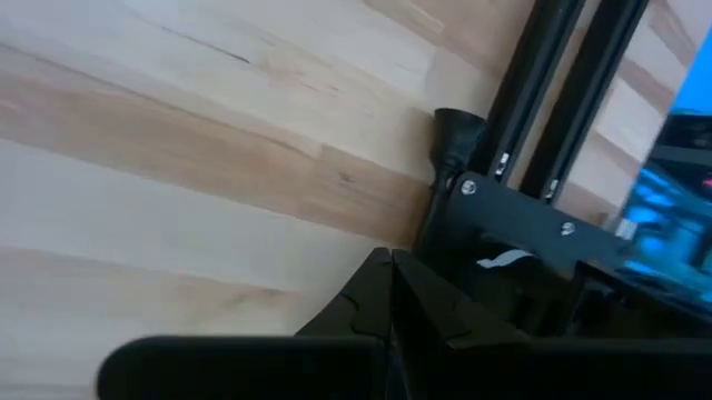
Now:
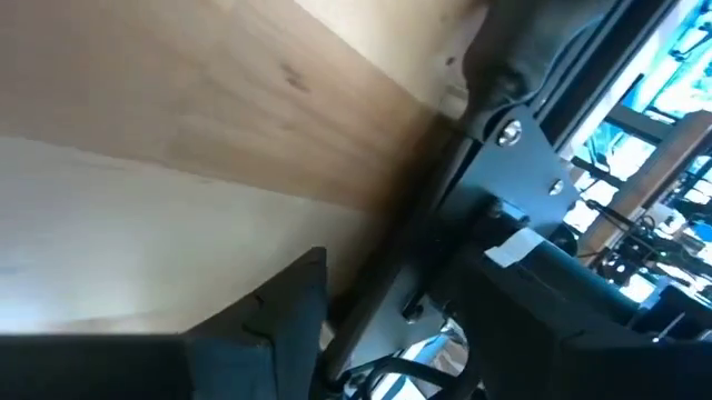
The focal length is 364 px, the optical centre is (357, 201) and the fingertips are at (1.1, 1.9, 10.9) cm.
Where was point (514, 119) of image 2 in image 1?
[466, 179]
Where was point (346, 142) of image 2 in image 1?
[378, 204]
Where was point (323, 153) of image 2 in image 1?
[364, 209]
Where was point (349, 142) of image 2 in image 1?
[380, 203]
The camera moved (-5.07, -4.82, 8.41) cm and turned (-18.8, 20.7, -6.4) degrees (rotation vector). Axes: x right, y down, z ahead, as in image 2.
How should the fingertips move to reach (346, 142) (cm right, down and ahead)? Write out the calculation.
Same point in image 1: (378, 204)
Lens distortion: small
Corrected for the turn = (378, 204) rotated by (18.8, -20.7, 6.4) degrees = (246, 71)
Parallax in x = 246 - 346 = -100 px
Pixels from centre = 246 - 357 = -111 px
Depth = (focal length * move right - pixels from centre * move ahead) / parallax = (364 * (-5.07) - (-111) * 8.41) / (-100) = (-1845.48 - (-933.51)) / (-100) = -911.97 / (-100) = 9.1 cm
Right of the camera = (x - centre x) * depth / focal length = (346 - 357) * 9.1 / 364 = -0.3 cm
Down from the camera = (y - centre y) * depth / focal length = (142 - 201) * 9.1 / 364 = -1.5 cm
Offset = (right, down, depth) - fingertips = (-0.3, -1.5, 9.1) - (1.1, 1.9, 10.9) = (-1.4, -3.4, -1.8) cm
Between the fingers? no
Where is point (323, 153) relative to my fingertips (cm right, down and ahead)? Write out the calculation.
Same point in image 1: (364, 209)
Lens distortion: small
Corrected for the turn = (364, 209) rotated by (18.8, -20.7, 6.4) degrees = (229, 74)
Parallax in x = 229 - 323 = -94 px
Pixels from centre = 229 - 357 = -128 px
Depth = (focal length * move right - pixels from centre * move ahead) / parallax = (364 * (-5.07) - (-128) * 8.41) / (-94) = (-1845.48 - (-1076.48)) / (-94) = -769 / (-94) = 8.2 cm
Right of the camera = (x - centre x) * depth / focal length = (323 - 357) * 8.2 / 364 = -0.8 cm
Down from the camera = (y - centre y) * depth / focal length = (153 - 201) * 8.2 / 364 = -1.1 cm
Offset = (right, down, depth) - fingertips = (-0.8, -1.1, 8.2) - (1.1, 1.9, 10.9) = (-1.9, -3.0, -2.7) cm
Between the fingers? no
